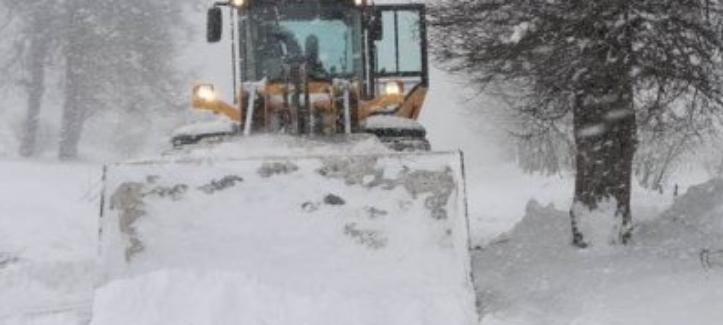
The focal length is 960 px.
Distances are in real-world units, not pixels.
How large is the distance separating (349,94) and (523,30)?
199 cm

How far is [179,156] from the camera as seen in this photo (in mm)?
6463

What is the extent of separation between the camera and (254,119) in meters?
8.86

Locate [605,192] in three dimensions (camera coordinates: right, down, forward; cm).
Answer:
(210, 26, 813)

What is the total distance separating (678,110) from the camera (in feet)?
32.5

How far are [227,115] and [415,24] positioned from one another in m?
2.30

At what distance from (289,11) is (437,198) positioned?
12.2ft

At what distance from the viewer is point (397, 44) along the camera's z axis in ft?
29.7

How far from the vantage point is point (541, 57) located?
722cm

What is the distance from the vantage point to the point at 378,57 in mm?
9299

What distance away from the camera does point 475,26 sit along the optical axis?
327 inches

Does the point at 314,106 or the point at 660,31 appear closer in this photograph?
the point at 660,31

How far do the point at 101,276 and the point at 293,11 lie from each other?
156 inches

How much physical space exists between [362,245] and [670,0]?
2772 millimetres

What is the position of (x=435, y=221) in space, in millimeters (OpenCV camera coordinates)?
(471, 377, 6085)

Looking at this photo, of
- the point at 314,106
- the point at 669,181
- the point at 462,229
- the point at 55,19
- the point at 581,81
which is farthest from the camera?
the point at 55,19

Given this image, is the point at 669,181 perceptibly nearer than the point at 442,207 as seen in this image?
No

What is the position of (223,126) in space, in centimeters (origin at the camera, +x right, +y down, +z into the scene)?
(-126, -33, 892)

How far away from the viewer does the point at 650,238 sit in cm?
810

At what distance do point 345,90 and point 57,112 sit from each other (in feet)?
115

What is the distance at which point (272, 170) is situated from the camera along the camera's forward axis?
614 cm

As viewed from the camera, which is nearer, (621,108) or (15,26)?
(621,108)

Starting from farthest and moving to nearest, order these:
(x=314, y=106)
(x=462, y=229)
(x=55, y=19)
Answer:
(x=55, y=19) > (x=314, y=106) > (x=462, y=229)
